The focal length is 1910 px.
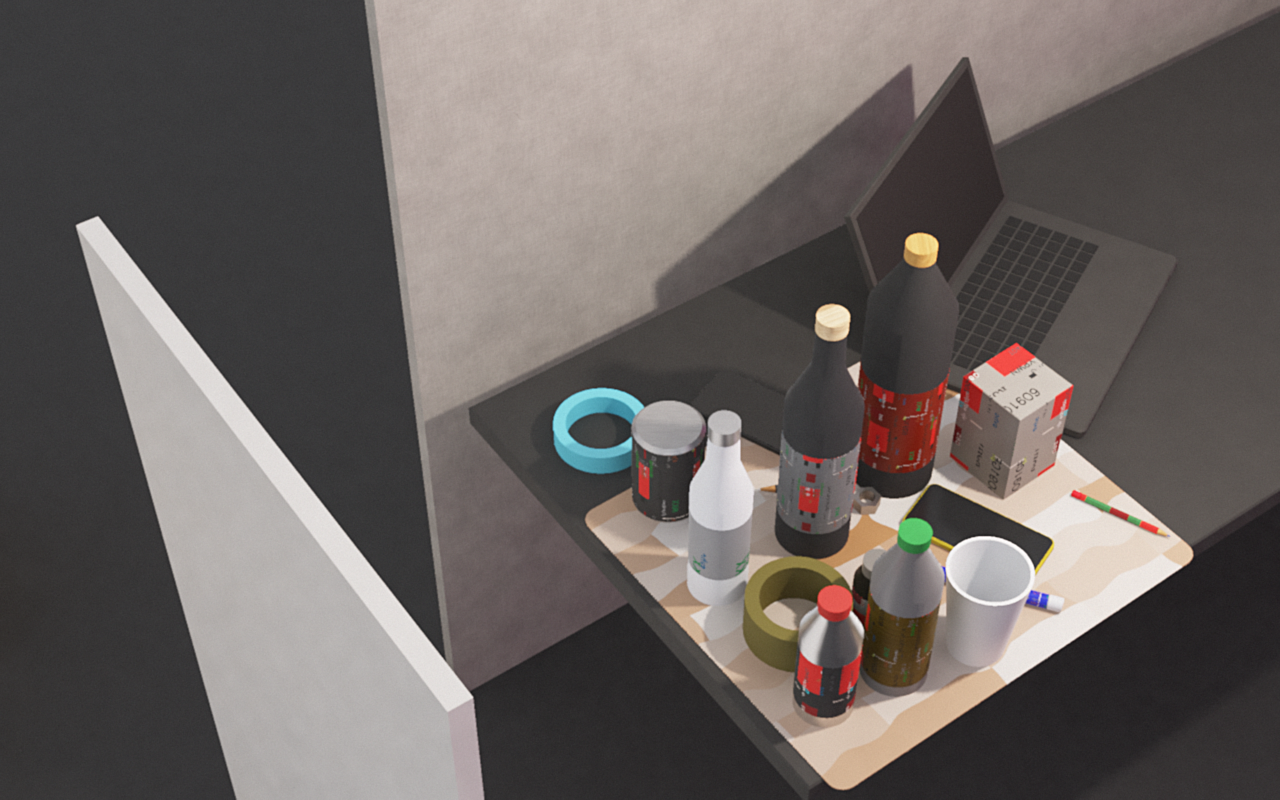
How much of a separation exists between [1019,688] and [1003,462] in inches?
29.11

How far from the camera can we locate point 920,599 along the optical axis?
1.700 m

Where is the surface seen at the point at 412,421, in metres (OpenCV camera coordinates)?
(-0.349, 0.033, 2.934)

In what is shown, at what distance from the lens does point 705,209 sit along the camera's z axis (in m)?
2.257

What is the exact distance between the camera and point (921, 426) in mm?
1900

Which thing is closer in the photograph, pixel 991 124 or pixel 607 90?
pixel 607 90

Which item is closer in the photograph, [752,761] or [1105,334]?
[1105,334]

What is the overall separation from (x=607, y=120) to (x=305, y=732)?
739 millimetres

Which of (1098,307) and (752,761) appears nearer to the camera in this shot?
(1098,307)

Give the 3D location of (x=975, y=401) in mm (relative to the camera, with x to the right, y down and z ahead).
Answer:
(339, 2, 1931)

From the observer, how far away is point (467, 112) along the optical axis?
1.933m

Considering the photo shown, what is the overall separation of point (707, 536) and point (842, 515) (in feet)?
0.515

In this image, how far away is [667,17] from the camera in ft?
6.634

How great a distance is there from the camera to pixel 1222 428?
204.5 centimetres

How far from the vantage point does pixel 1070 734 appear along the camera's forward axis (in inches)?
99.85

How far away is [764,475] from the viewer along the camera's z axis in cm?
199.6

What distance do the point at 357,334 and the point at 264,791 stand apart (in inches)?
44.45
